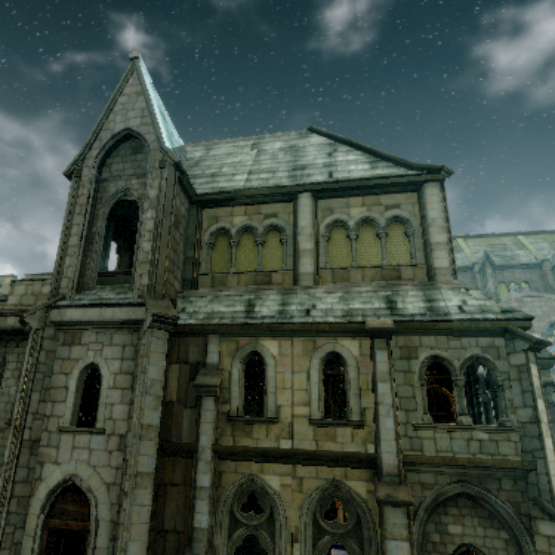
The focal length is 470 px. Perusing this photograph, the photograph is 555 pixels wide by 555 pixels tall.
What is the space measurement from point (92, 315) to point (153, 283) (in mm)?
2138

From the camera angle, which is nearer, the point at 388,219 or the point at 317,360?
the point at 317,360

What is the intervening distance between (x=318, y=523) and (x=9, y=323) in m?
12.9

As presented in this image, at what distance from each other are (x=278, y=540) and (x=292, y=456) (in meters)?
2.07

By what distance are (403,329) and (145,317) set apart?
7.39 meters

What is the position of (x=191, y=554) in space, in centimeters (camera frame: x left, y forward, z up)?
(229, 1226, -720)

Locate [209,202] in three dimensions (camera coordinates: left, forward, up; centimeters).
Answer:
(267, 1790, 291)

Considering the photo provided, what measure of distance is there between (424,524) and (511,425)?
3288 millimetres

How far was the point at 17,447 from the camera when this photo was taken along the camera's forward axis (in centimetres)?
1272

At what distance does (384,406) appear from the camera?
13.1m

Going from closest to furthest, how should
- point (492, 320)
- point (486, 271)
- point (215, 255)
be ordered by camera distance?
point (492, 320) < point (215, 255) < point (486, 271)

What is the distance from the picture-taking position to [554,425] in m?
18.9

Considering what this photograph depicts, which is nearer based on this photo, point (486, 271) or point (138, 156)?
point (138, 156)

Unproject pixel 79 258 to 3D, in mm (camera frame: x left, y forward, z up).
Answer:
(6735, 15232, 664)

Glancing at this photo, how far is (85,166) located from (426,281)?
40.8 ft

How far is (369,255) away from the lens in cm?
2812

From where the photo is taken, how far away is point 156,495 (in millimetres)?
13146

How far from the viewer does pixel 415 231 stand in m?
16.6

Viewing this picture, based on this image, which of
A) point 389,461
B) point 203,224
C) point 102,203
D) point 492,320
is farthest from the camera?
point 203,224

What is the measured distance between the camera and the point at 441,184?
55.7 feet

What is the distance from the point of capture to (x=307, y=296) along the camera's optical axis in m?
15.5

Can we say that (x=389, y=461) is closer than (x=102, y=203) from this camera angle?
Yes

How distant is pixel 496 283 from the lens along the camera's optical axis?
4634cm
